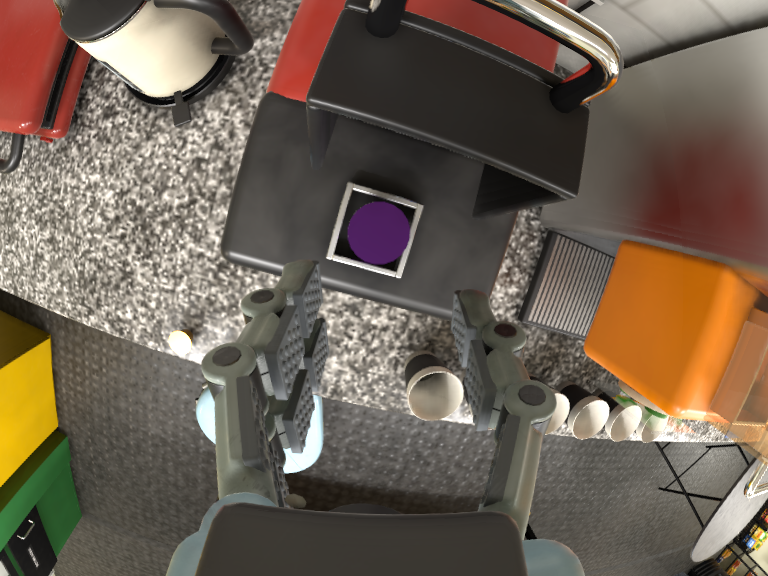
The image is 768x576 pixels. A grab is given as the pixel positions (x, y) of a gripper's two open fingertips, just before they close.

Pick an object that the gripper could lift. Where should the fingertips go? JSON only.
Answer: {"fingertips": [[319, 214], [426, 245]]}

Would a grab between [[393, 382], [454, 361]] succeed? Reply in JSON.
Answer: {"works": true}

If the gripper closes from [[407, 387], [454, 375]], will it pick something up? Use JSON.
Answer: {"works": false, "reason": "blocked"}

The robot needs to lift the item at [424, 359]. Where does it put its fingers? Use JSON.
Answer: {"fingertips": [[400, 372], [448, 364]]}

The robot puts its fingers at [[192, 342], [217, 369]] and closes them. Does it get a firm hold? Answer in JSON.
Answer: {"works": false, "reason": "finger_hits_object"}

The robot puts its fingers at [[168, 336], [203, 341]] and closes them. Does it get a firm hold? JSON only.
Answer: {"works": true}

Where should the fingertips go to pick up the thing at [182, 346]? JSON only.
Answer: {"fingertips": [[172, 323], [198, 351]]}

